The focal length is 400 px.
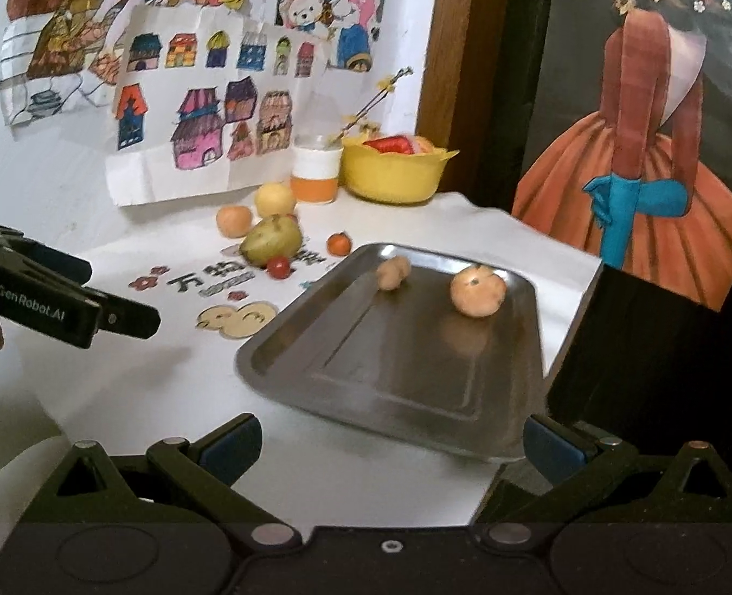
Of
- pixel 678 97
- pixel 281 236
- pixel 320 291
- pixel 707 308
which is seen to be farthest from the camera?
pixel 707 308

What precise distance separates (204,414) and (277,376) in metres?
0.060

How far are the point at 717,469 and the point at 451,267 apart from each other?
41.9 centimetres

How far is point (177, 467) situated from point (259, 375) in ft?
0.643

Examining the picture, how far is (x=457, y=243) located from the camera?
56.8 centimetres

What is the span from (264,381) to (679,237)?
93.2 cm

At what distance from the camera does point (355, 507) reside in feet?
0.627

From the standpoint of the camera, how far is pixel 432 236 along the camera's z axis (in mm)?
584

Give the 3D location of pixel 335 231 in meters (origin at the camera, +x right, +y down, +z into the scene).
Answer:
(-0.042, -0.091, 0.556)

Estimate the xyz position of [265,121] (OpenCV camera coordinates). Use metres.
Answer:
(-0.157, -0.272, 0.572)

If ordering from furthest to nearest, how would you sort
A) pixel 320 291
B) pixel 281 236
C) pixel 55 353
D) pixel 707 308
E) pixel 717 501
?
pixel 707 308
pixel 281 236
pixel 320 291
pixel 55 353
pixel 717 501

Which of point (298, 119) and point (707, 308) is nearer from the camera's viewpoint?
point (298, 119)

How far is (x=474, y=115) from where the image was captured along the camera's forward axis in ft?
2.694

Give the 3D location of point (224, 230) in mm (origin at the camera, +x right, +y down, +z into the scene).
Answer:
(-178, -85, 484)

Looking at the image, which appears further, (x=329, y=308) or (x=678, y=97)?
(x=678, y=97)

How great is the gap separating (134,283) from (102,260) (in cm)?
8.9

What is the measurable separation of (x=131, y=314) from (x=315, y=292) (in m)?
0.194

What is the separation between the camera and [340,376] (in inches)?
11.24

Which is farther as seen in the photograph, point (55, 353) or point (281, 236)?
point (281, 236)

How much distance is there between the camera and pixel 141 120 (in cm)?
41.9

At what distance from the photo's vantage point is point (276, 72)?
0.549m

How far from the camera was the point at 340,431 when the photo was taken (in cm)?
23.8

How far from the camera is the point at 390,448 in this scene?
229 millimetres
